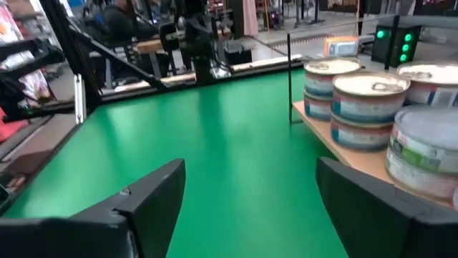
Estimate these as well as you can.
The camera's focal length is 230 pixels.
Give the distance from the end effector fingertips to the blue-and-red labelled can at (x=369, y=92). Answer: Approx. 9.3 inches
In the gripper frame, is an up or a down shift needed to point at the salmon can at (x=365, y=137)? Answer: Down
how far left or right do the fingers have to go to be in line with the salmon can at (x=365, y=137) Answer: 6.4 inches to the right
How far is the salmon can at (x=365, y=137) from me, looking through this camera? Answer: Approx. 11.7 inches
